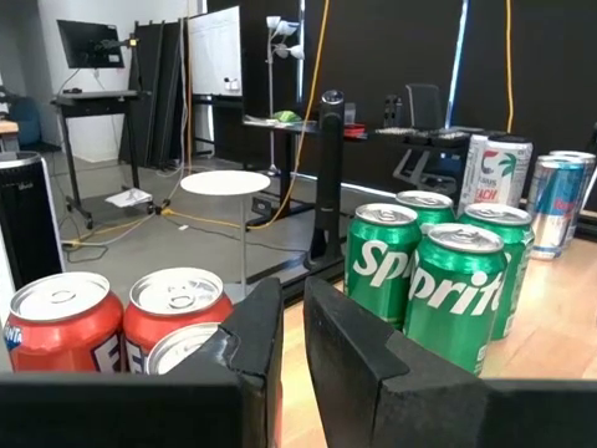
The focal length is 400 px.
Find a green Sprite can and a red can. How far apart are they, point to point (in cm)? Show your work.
Green Sprite can: pixel (500, 218), depth ≈ 35.1 cm
Red can: pixel (66, 309), depth ≈ 22.3 cm
Difference in the image plane ≈ 32.7 cm
Depth difference = 35.1 - 22.3 = 12.8 cm
Total distance = √(difference in the image plane² + depth difference²) = √(32.7² + 12.8²) = 35.1 cm
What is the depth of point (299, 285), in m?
0.469
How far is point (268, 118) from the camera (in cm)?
338.9
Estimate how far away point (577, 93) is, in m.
2.574
